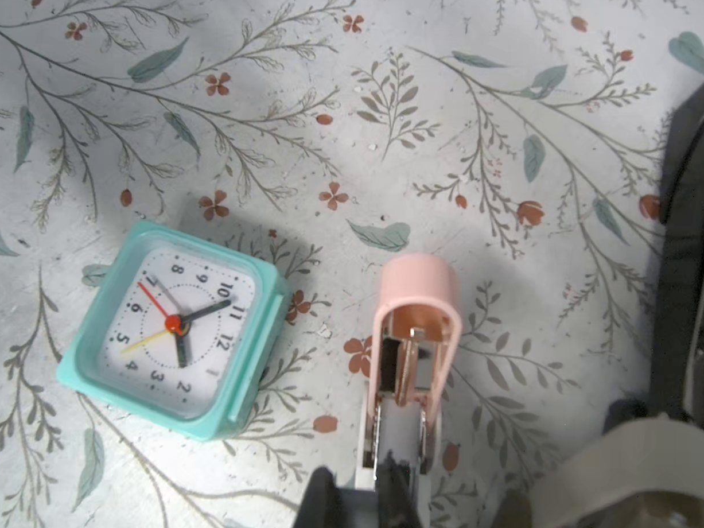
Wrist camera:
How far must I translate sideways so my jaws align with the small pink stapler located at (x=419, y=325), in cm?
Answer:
1.7 cm right
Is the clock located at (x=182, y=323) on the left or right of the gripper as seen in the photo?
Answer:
left
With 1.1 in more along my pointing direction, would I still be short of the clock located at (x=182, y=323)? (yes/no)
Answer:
yes
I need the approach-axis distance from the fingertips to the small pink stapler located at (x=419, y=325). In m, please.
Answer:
0.022 m
